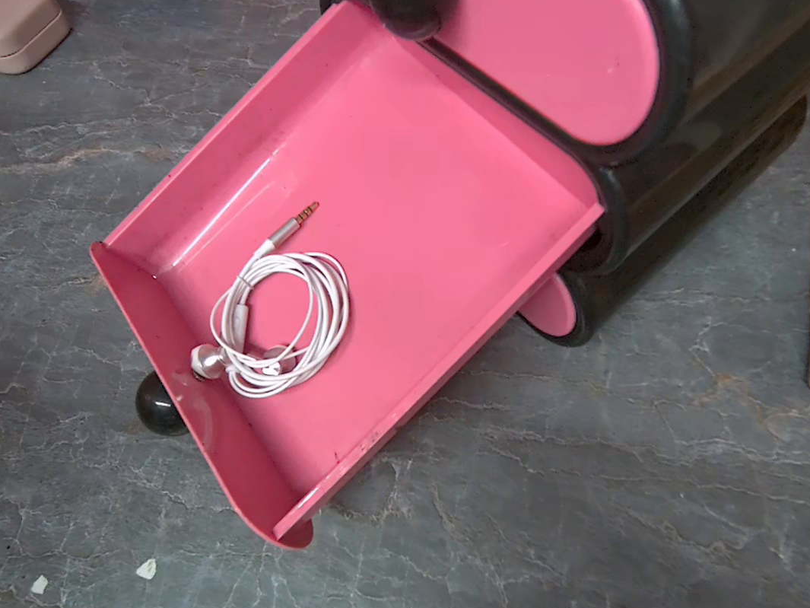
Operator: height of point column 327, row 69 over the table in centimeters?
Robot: 8.2 centimetres
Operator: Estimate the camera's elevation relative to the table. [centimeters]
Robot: 25.0 centimetres
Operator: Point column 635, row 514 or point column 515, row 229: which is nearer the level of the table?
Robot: Point column 635, row 514
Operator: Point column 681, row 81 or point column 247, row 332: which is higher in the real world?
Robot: Point column 681, row 81
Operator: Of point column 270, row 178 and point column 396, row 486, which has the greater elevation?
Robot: Point column 270, row 178
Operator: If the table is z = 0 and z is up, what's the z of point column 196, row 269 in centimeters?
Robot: 3.2 centimetres
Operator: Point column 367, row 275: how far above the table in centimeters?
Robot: 5.1 centimetres
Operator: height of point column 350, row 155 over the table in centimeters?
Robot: 6.3 centimetres
